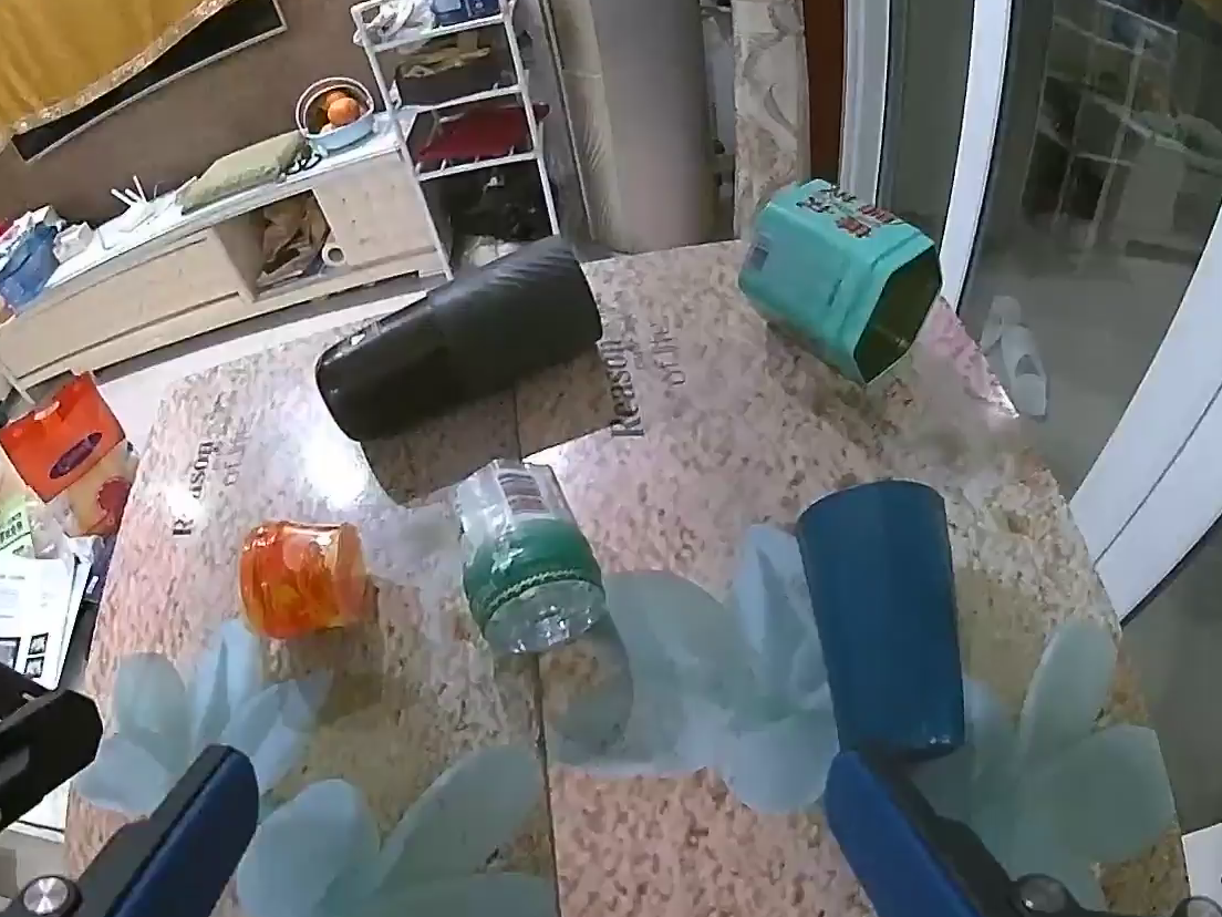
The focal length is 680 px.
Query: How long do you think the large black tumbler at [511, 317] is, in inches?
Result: about 6.9 inches
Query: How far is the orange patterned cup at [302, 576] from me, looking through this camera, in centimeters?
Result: about 32.9 centimeters
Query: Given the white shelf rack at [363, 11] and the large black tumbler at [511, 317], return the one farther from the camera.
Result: the white shelf rack
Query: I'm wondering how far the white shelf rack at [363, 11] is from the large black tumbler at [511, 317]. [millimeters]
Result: about 1319 millimeters
